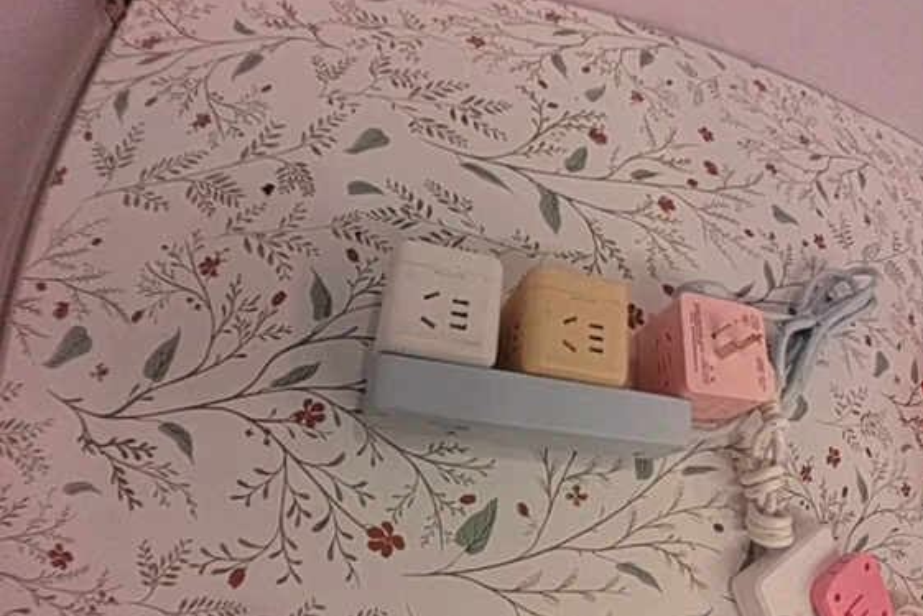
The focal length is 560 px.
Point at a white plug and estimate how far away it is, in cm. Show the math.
Location: (440, 312)
Edge pixels: (386, 294), (498, 311)
Size in pixels = √((498 − 386)² + (311 − 294)²) = 113 px
True size ≈ 5.4 cm
Depth = focal length × true size / size in pixels = 560 × 5.4 / 113 = 26.8 cm
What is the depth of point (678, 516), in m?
0.329
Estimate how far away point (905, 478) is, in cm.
40.9
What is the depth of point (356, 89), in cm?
35.1
